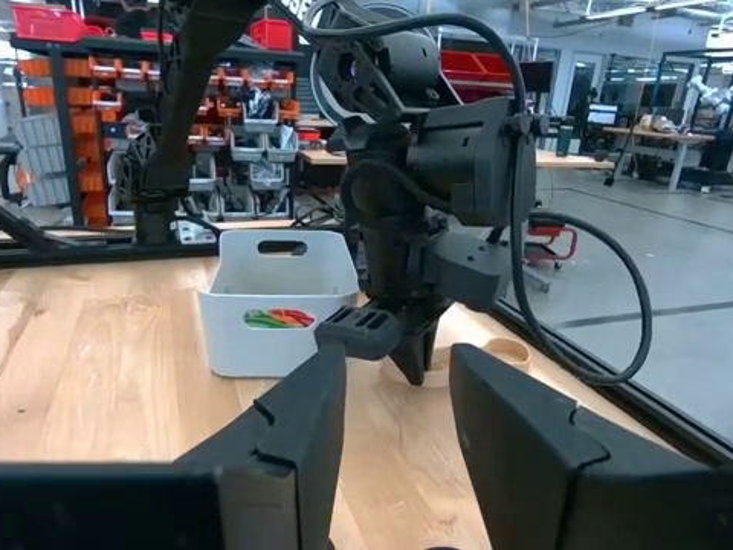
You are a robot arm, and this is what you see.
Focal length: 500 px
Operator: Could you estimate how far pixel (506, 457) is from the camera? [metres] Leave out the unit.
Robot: 0.08
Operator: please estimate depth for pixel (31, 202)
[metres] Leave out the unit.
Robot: 2.60
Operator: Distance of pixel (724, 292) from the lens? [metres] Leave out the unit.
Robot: 3.14
